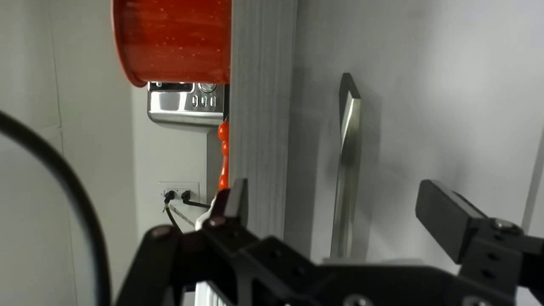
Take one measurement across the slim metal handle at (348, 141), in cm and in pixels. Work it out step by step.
True size ~ 12.7 cm
Opposite edges: (343, 257), (352, 77)
Size in the image = sqrt((352 - 343)**2 + (257 - 77)**2) = 180 px
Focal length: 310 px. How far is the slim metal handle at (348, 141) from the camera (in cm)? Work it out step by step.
Distance = focal length * true size / size in the image = 310 * 12.7 / 180 = 21.9 cm
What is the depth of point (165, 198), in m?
0.86
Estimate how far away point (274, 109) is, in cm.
19.5
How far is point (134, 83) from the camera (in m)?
0.24
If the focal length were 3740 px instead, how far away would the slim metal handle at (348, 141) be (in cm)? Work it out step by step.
Distance = focal length * true size / size in the image = 3740 * 12.7 / 180 = 263.9 cm
